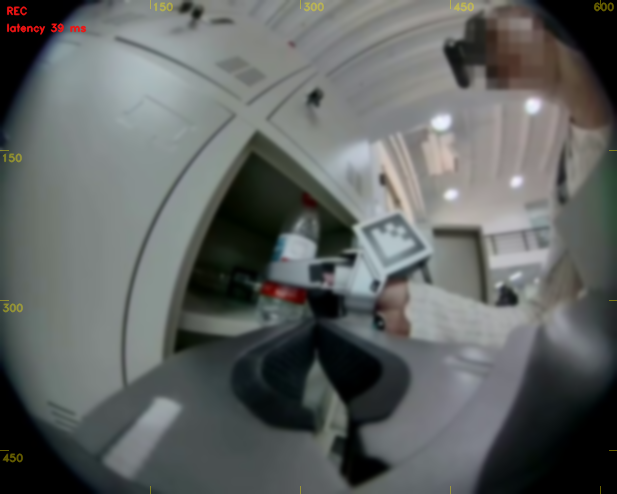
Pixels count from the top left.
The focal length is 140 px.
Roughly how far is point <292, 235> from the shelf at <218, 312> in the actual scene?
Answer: Approximately 0.146 metres
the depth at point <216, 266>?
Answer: Approximately 0.415 metres
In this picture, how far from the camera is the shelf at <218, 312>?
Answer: Approximately 0.161 metres
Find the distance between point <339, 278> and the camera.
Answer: Approximately 0.146 metres
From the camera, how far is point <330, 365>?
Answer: Approximately 0.087 metres
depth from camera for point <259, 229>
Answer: Approximately 0.474 metres
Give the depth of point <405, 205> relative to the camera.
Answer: Approximately 5.239 metres
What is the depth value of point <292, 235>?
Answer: Approximately 0.205 metres
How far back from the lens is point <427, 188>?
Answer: Approximately 4.573 metres
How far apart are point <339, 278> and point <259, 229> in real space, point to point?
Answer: Approximately 0.395 metres
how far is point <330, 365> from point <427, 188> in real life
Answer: Approximately 6.785 metres
